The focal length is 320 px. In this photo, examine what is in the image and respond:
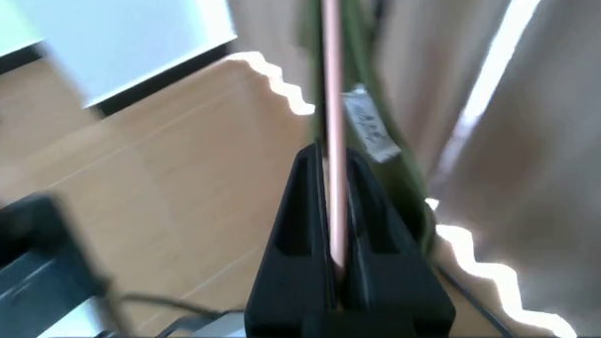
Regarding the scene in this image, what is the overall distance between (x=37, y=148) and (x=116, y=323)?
5.487 feet

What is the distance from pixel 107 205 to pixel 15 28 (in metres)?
1.41

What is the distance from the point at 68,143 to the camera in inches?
63.32

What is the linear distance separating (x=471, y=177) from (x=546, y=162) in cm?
20.4

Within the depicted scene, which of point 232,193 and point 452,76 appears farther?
point 232,193

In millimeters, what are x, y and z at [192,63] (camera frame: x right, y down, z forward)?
(-590, -577, 1768)

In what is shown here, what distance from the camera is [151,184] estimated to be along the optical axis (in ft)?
4.60

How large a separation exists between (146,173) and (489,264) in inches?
54.51

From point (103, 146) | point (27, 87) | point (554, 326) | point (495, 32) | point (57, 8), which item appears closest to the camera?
point (495, 32)

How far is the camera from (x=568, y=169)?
0.62 metres

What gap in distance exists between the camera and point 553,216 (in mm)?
709

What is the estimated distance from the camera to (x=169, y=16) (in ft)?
5.06

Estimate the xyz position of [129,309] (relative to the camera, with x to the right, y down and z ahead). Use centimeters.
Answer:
(-59.9, 49.4, 112.7)

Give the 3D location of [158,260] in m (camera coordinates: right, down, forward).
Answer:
(-0.534, 0.343, 1.212)

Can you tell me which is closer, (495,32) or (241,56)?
(495,32)

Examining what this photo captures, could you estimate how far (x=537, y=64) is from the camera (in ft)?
1.76

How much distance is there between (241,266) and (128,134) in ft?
3.04

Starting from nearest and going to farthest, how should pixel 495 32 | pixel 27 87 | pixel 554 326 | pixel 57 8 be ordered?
pixel 495 32 < pixel 554 326 < pixel 57 8 < pixel 27 87

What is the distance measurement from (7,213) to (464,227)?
3.564 feet

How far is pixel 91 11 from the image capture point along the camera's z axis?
1.34m

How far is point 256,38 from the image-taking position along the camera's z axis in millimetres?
1395

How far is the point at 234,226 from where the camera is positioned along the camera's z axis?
4.065 feet
